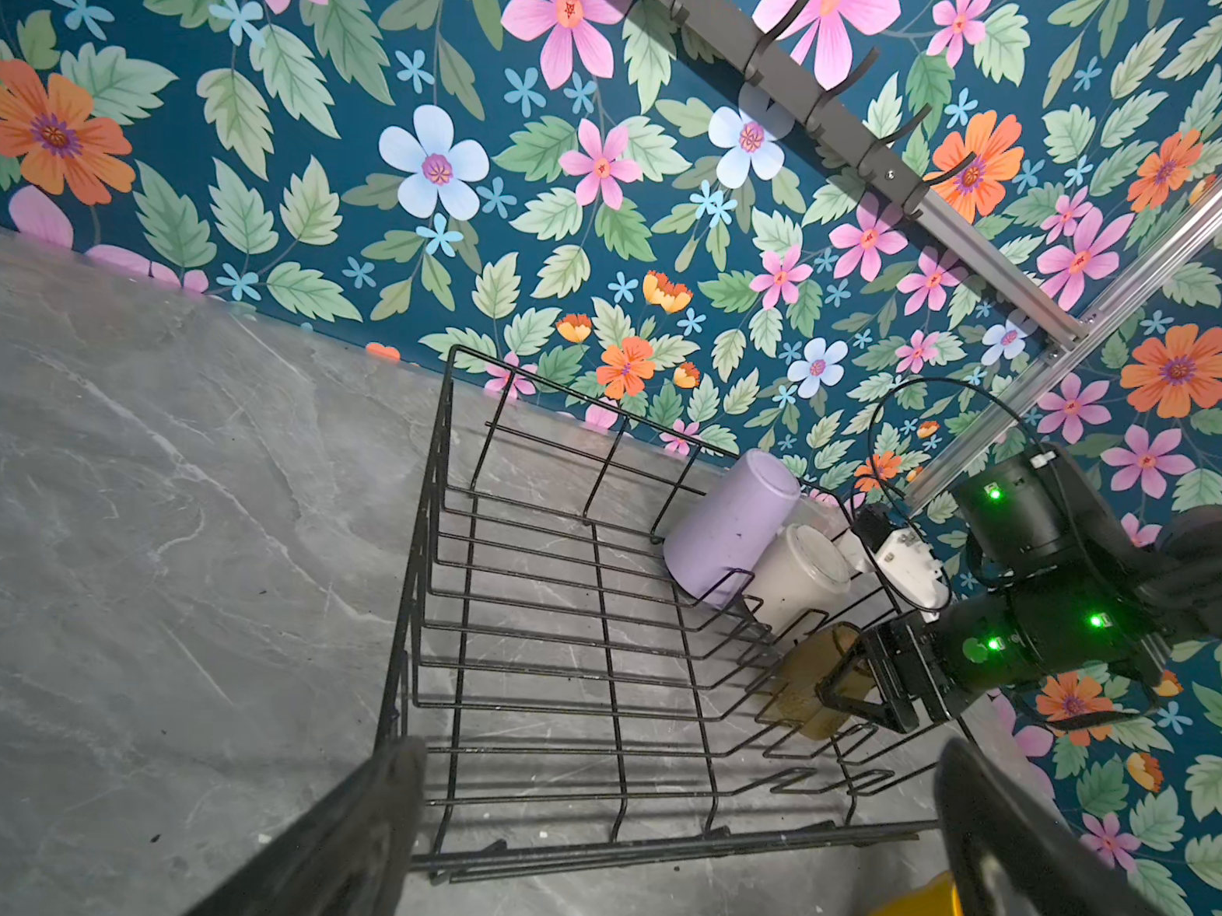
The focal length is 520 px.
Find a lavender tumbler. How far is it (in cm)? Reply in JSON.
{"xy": [719, 542], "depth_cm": 47.4}
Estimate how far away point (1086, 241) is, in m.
0.69
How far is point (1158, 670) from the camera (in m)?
0.29
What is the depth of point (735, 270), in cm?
60.7
